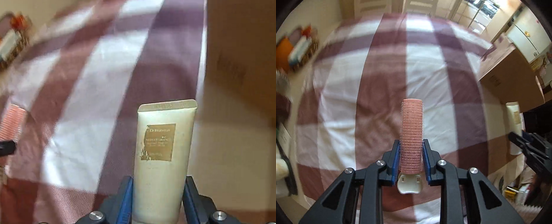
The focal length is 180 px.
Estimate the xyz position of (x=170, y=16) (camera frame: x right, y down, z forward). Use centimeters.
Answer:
(6.9, -22.5, 37.7)

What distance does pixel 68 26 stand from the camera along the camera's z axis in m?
0.501

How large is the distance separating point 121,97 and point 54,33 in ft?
1.347

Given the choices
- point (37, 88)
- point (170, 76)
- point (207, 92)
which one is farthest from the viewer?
point (37, 88)

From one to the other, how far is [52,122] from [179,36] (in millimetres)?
288

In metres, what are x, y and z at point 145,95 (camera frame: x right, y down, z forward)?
(0.011, -0.025, 0.278)

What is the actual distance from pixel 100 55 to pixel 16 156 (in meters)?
0.270

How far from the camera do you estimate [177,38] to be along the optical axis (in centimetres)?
32.8

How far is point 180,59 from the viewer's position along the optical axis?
29.9 centimetres

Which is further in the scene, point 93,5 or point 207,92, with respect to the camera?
point 93,5

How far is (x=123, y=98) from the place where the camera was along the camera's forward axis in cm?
28.8

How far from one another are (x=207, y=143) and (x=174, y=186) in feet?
0.452

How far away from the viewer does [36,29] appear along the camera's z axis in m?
0.607

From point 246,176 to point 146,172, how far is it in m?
0.153

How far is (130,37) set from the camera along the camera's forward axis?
0.368 m

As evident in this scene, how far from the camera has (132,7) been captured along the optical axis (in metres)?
0.443

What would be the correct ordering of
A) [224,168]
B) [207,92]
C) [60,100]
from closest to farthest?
1. [224,168]
2. [207,92]
3. [60,100]

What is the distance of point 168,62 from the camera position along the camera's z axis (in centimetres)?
30.1

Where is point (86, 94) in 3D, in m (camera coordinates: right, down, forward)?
(-0.092, -0.032, 0.317)

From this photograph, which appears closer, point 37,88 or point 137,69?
point 137,69

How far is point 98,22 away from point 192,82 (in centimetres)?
33.2

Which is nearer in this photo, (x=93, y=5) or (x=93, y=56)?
(x=93, y=56)

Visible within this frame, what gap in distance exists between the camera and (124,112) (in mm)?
275
